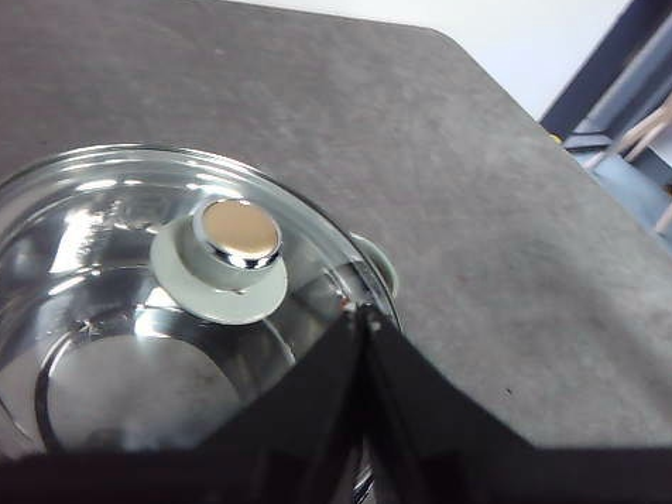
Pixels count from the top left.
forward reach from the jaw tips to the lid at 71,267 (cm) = 22.7
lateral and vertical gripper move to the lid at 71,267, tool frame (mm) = left: 172, down: 101
